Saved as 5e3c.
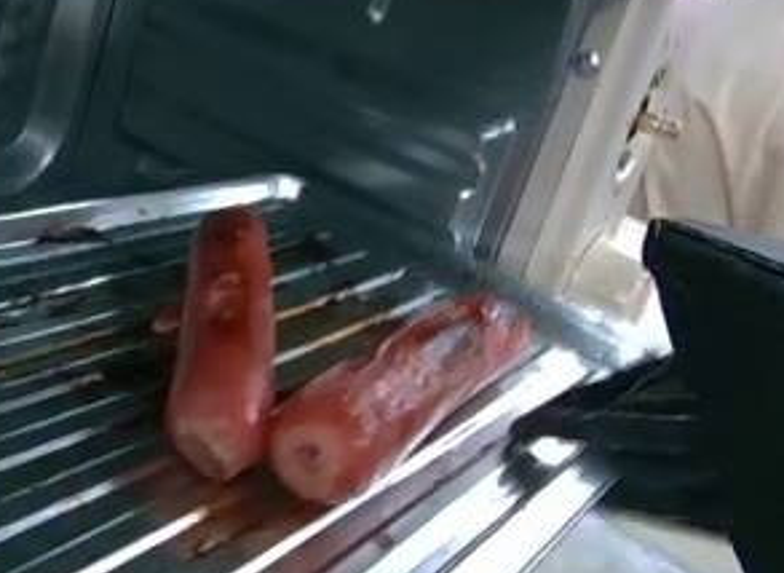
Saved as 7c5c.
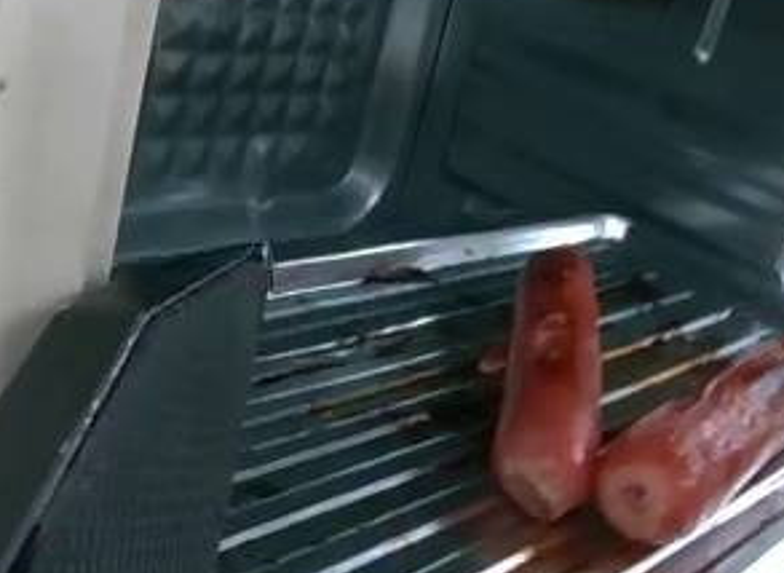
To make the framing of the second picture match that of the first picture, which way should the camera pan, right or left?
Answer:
right
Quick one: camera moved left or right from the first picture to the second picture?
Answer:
left
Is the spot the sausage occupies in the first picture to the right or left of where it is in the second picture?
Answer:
left
